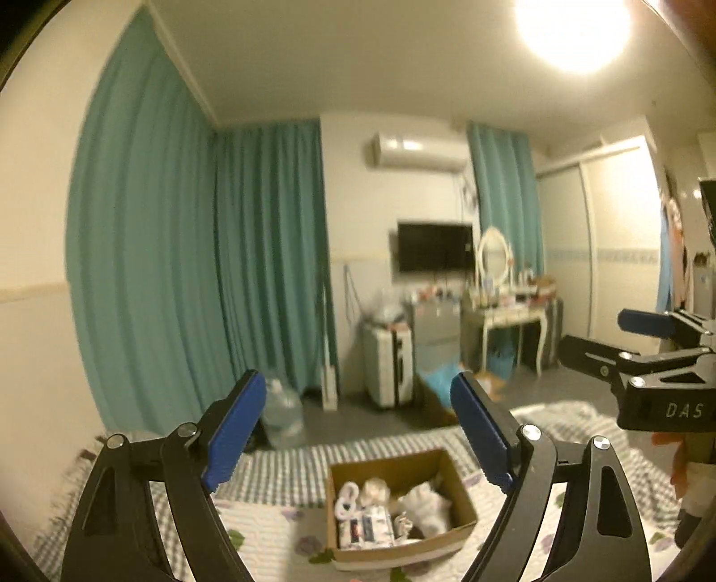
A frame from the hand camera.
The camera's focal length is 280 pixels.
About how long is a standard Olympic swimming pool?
50 metres
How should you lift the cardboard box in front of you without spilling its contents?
Keep it level, supporting both sides
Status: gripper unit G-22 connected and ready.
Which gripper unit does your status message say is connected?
The connected gripper unit is G-22.
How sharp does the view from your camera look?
Rather soft and blurry
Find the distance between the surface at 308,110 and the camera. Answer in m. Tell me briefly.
Around 1.86 m.
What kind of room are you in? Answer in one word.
Bedroom
